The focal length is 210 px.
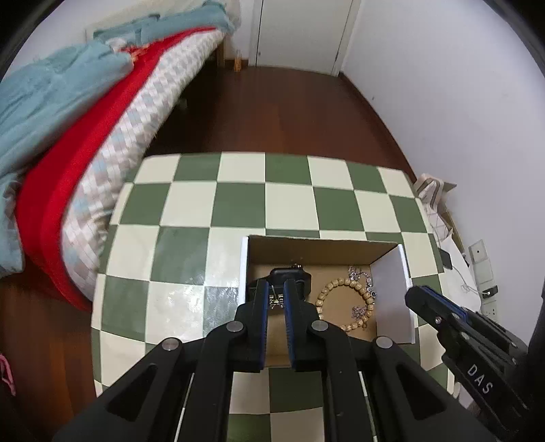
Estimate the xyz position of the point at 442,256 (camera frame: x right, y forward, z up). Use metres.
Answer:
(0.616, 0.576, -0.094)

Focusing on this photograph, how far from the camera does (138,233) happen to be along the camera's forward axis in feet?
0.823

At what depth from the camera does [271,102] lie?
47.93 inches

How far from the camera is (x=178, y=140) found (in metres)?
0.950

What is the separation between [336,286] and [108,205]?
1.291 feet

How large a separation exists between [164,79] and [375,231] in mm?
730

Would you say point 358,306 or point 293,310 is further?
point 358,306

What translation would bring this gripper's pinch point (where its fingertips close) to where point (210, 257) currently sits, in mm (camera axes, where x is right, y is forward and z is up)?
(-79, 120, 1)

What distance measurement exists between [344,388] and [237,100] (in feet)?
4.913

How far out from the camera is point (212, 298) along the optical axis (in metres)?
0.228

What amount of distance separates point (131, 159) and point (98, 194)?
0.114m

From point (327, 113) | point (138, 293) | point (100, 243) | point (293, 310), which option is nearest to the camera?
point (293, 310)

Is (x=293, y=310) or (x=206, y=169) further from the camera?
(x=206, y=169)

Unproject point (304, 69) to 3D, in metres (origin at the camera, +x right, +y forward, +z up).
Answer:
(0.312, 1.648, 1.641)

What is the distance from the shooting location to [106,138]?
30.3 cm

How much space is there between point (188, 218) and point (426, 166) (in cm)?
113.3

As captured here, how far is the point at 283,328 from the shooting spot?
0.222 metres

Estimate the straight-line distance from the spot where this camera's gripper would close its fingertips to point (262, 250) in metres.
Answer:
0.090

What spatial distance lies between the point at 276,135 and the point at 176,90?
2.062 ft

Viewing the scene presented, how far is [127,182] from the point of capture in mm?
288

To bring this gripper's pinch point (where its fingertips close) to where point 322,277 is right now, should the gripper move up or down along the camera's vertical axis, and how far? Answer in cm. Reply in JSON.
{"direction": "down", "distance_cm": 2.5}

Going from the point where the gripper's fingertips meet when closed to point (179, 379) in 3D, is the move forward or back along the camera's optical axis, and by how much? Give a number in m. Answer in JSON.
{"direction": "back", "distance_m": 0.081}

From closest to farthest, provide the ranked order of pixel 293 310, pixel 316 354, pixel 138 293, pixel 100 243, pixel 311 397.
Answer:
pixel 316 354, pixel 293 310, pixel 311 397, pixel 138 293, pixel 100 243

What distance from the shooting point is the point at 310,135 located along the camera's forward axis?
107.9cm

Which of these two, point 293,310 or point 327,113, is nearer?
point 293,310

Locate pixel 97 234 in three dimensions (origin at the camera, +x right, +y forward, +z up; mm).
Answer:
(-285, 249, -7)

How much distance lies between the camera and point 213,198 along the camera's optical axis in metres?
0.291
